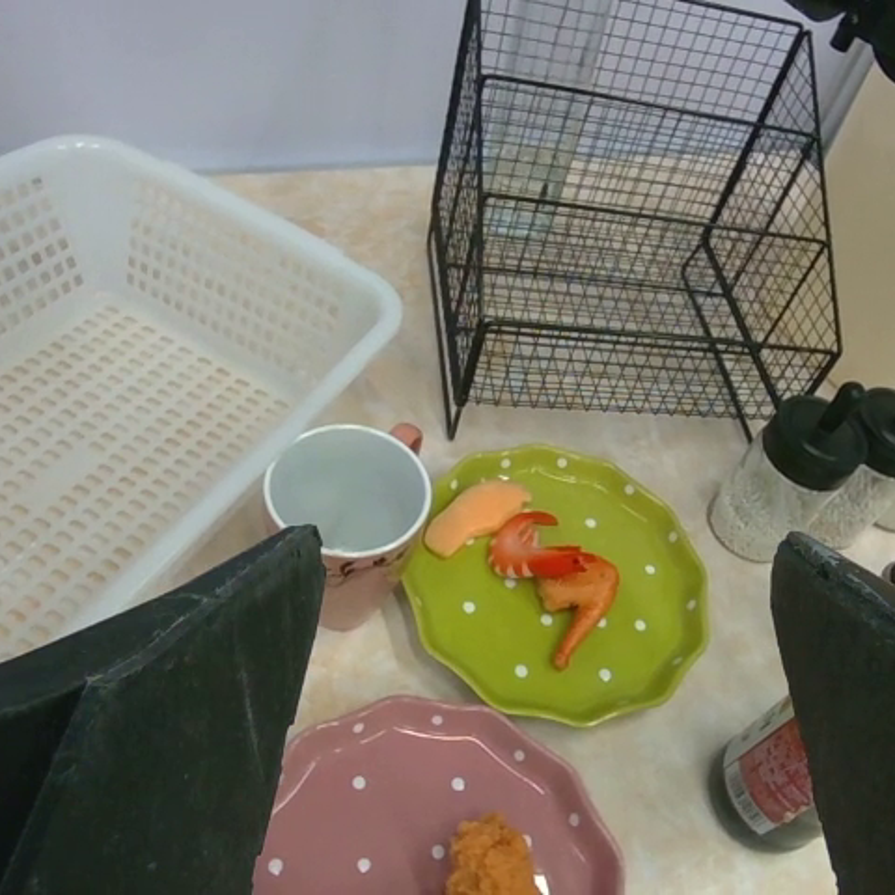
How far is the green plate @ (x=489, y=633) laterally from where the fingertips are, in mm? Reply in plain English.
The left-right offset of the green plate @ (x=489, y=633) with respect to the end effector is 29 millimeters left.
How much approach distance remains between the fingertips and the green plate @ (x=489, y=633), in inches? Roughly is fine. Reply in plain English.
The fingertips would draw even with the green plate @ (x=489, y=633) after a forward move of 6 inches.
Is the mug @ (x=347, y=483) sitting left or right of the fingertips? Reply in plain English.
Aligning the TCP with the mug @ (x=347, y=483) requires a shift to the left.
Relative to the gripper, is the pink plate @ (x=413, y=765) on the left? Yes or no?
Yes
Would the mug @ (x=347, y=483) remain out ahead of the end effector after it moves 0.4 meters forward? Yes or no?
No
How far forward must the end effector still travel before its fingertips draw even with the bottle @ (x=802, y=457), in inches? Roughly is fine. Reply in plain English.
Measured along the approach axis, the fingertips are short of the bottle @ (x=802, y=457) by 9 inches.
